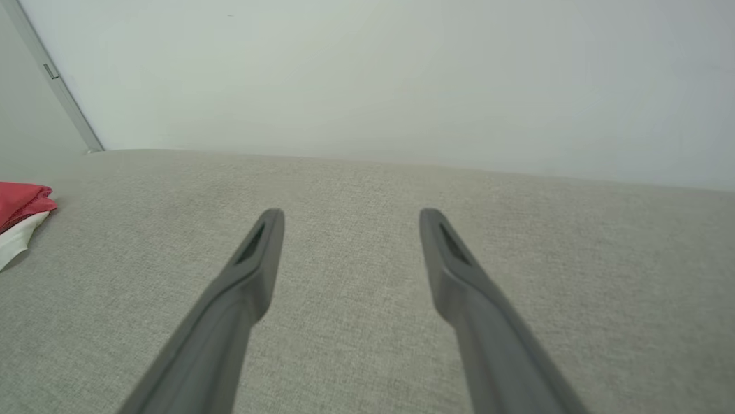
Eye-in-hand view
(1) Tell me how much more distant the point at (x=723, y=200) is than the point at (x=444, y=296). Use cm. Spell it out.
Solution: Twenty-two centimetres
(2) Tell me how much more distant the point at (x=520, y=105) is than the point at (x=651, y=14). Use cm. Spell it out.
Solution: Ten centimetres
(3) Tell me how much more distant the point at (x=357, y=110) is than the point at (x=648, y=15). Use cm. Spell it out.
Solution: Eighteen centimetres
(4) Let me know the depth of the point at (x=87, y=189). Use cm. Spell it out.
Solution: Forty-one centimetres
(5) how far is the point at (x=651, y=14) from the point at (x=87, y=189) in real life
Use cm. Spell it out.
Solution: Seventy-one centimetres
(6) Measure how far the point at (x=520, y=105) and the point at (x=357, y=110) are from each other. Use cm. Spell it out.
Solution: Twenty-five centimetres
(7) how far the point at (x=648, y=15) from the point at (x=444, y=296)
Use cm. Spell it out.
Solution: Forty-nine centimetres
